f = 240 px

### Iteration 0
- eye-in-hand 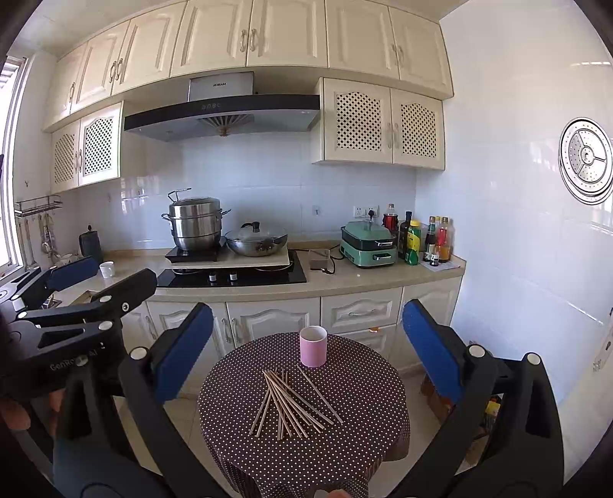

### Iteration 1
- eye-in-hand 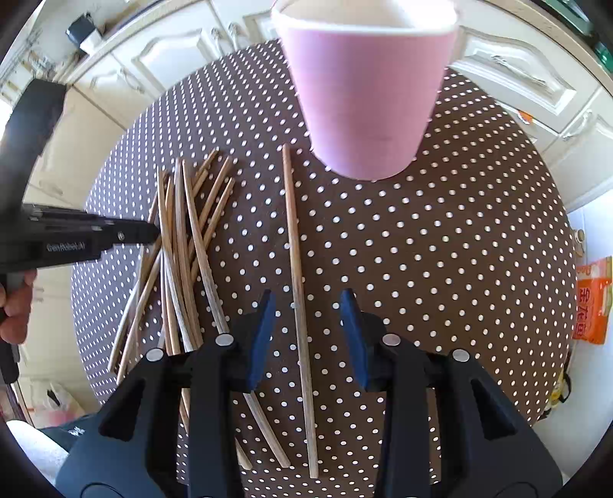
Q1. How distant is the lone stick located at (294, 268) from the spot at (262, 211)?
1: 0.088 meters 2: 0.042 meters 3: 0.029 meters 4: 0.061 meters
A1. 2

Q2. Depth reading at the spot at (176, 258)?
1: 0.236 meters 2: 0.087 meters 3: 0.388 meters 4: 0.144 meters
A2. 4

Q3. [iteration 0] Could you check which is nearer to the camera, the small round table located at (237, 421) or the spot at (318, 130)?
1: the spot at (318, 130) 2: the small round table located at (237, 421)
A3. 2

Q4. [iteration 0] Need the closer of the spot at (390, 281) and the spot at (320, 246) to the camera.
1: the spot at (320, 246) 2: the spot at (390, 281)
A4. 2

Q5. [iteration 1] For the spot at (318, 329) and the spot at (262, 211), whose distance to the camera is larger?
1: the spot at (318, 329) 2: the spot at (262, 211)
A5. 2

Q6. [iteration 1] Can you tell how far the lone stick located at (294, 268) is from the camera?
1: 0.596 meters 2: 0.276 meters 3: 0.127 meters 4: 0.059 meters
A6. 3

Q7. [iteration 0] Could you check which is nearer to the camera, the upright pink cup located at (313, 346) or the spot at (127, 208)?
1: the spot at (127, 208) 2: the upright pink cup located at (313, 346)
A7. 2

